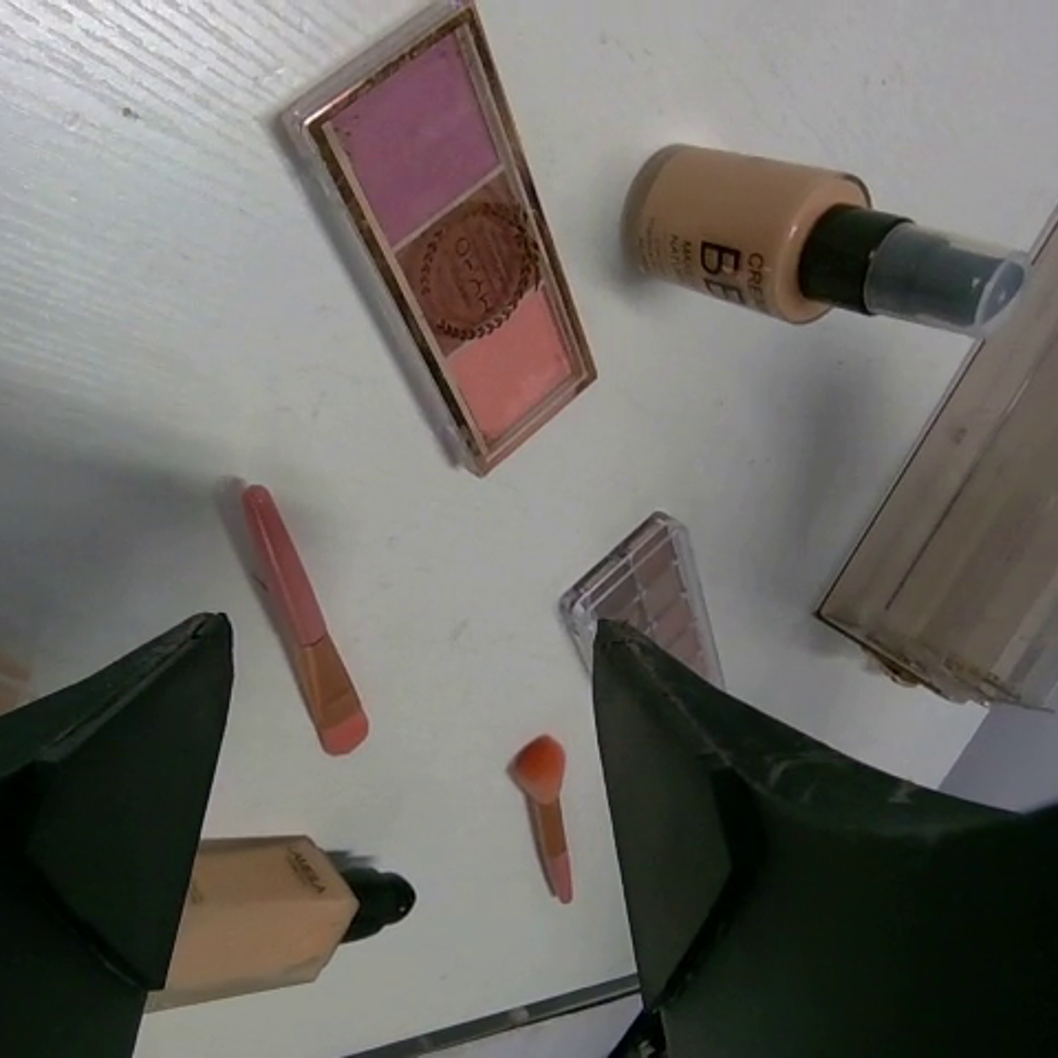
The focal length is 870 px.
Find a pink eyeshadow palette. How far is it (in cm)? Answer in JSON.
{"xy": [408, 144], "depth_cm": 18.4}
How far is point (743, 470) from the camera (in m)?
0.331
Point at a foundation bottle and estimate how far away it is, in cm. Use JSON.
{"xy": [787, 241], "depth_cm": 20.1}
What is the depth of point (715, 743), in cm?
8.9
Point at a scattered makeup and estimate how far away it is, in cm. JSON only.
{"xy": [644, 585], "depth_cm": 31.4}
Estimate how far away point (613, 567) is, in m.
0.301
